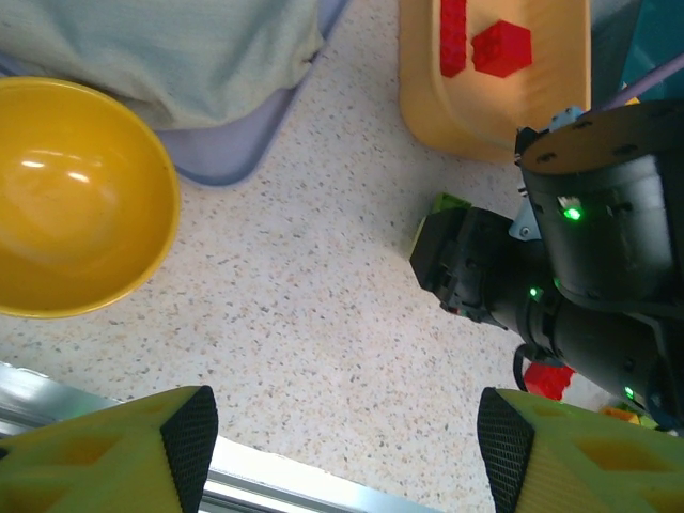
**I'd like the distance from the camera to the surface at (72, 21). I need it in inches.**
8.6 inches

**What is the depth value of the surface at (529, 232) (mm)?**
244 millimetres

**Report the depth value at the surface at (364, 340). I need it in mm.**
319 millimetres

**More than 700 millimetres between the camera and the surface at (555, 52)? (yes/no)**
no

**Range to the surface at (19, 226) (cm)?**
22.3 centimetres

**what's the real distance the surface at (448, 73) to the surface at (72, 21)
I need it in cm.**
27.3 centimetres

